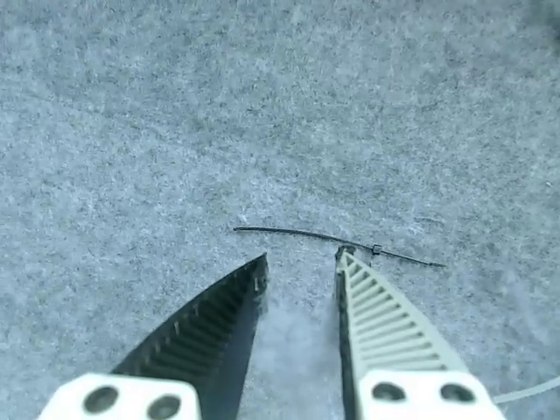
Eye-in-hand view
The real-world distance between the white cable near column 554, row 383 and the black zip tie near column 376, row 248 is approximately 11.4 centimeters.
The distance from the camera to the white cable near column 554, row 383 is 20.1 centimeters.
